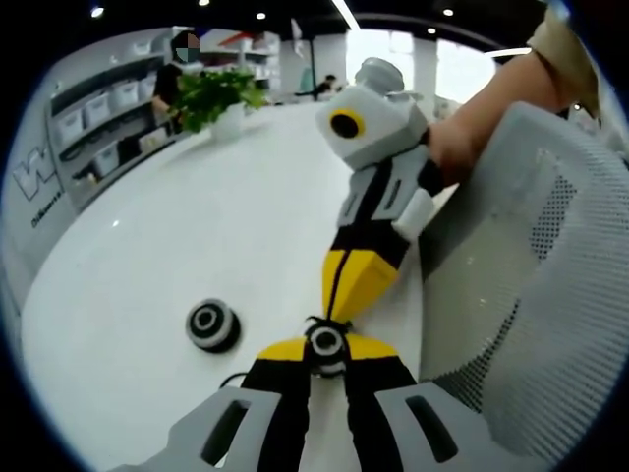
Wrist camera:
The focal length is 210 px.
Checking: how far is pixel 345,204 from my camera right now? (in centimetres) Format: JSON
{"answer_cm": 17.3}

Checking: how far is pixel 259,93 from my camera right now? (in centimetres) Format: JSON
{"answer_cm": 59.2}

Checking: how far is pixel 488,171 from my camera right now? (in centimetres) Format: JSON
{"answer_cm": 14.0}

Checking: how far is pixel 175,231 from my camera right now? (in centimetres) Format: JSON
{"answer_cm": 25.3}

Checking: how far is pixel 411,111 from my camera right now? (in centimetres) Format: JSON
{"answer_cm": 11.5}

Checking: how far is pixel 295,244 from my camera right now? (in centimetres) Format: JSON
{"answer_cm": 21.9}

